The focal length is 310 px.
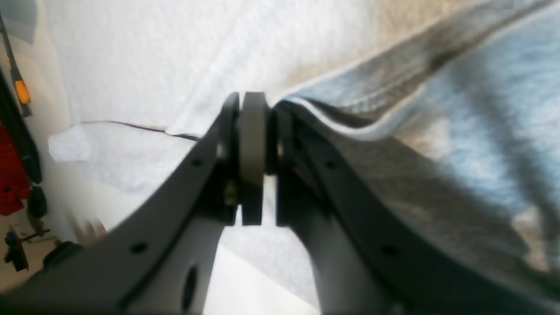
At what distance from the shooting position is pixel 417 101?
122mm

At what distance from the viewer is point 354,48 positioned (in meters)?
0.131

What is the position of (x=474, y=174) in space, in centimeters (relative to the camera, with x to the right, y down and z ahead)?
(7.1, 0.6, 11.7)

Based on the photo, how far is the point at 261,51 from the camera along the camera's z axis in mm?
165

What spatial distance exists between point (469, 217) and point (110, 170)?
379 mm

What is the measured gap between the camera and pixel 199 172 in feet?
0.261

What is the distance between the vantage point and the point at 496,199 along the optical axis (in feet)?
0.377

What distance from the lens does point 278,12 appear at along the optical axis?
150mm

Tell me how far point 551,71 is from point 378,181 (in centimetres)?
6.9

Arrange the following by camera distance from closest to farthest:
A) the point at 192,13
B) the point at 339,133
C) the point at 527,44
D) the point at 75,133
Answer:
the point at 527,44, the point at 339,133, the point at 192,13, the point at 75,133

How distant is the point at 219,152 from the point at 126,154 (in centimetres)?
28.2

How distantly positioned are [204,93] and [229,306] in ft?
0.597

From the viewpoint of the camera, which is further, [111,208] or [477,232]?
[111,208]

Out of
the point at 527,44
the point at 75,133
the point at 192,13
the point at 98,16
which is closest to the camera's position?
the point at 527,44

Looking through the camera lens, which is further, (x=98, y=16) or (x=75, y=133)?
(x=75, y=133)

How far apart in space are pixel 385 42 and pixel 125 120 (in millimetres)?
275

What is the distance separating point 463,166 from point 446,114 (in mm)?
20

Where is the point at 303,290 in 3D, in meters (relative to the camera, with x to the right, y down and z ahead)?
(0.014, 0.082, 0.198)

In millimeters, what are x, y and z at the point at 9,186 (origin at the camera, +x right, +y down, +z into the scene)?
(-1340, 146, 1452)

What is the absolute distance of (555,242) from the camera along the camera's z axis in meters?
0.108

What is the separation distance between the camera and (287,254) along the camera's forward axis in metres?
0.197

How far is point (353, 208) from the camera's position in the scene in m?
0.070
